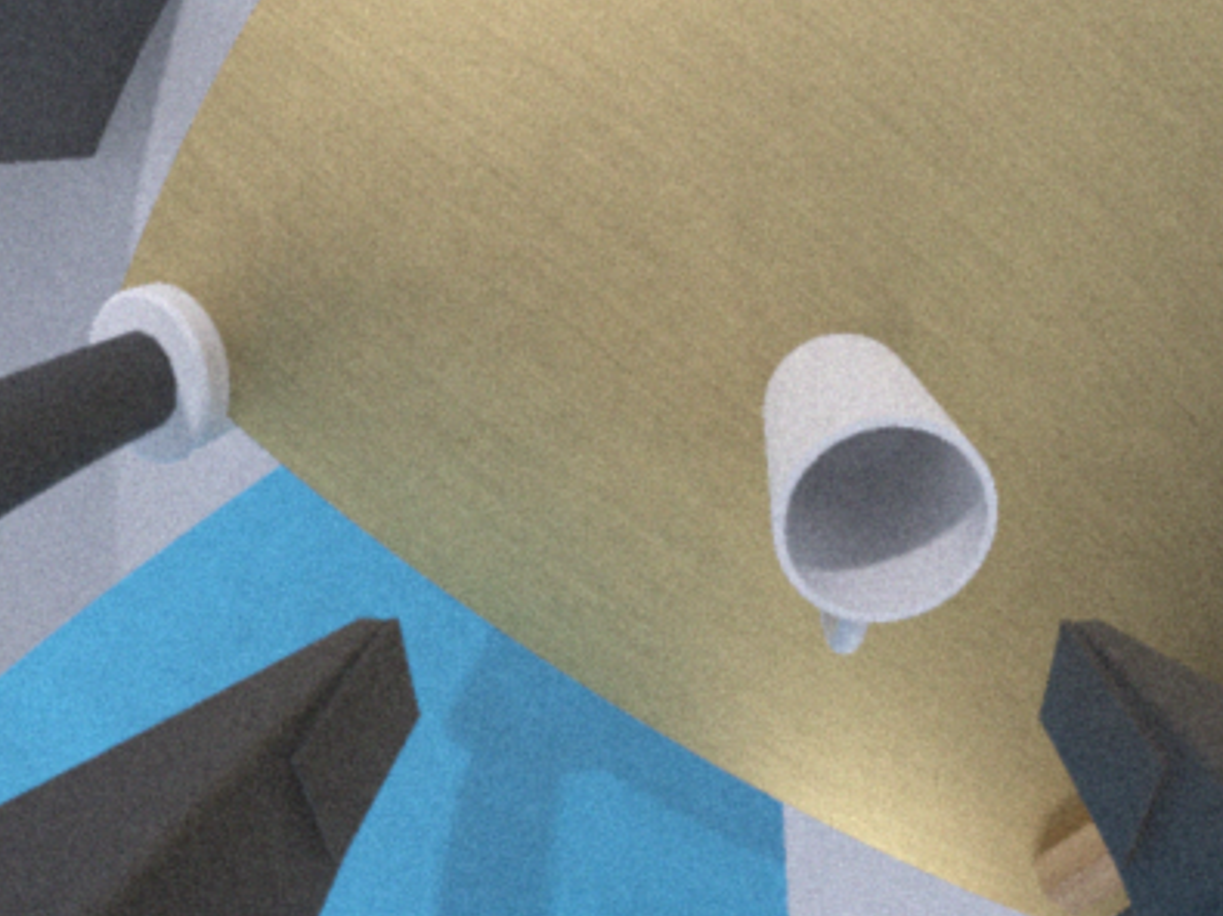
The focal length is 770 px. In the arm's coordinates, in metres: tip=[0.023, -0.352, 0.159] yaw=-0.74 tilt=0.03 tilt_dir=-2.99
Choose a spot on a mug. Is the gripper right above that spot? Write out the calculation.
Mug: pixel (871, 490)
Going straight down, the gripper lands at: (739, 334)
Error right in the picture ≈ 0.054 m
Error up in the picture ≈ -0.059 m
Picture right, in the arm's axes = (cos(yaw), sin(yaw)) = (cos(-0.74), sin(-0.74)) = (0.738, -0.674)
Picture up, in the arm's axes = (-sin(yaw), cos(yaw)) = (0.674, 0.738)
Move = error right · picture right + error up · picture up = 0.054 · (0.738, -0.674) + (-0.059) · (0.674, 0.738) = (0.000, -0.080) m
Target = tip + move = (0.023, -0.352) + (0.000, -0.080) = (0.023, -0.432) m
Distance to move = √(0.000² + (-0.080)²) = 0.080 m
Lined up (within 0.02 m)? 0.080 ≥ 0.02, so no
